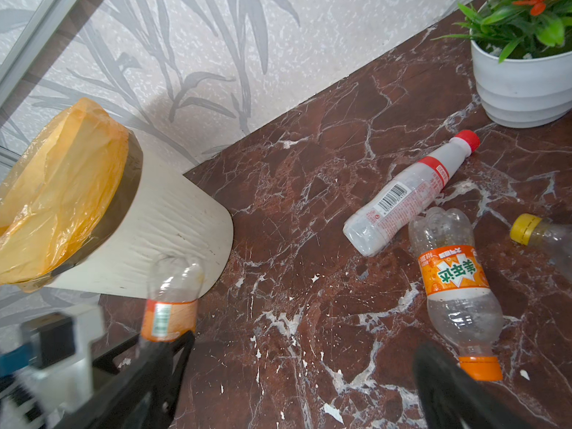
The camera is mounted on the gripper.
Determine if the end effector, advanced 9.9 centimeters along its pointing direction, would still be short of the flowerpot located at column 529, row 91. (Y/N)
Y.
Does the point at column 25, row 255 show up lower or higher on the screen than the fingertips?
Higher.
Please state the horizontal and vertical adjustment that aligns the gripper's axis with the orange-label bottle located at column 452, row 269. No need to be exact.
Right by 16 centimeters, then down by 7 centimeters.
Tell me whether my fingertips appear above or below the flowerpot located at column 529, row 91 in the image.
Below.
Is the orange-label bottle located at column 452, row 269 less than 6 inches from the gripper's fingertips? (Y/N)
N.
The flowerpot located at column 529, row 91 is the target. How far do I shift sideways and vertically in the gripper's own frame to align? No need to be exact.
Right by 25 centimeters, then up by 8 centimeters.
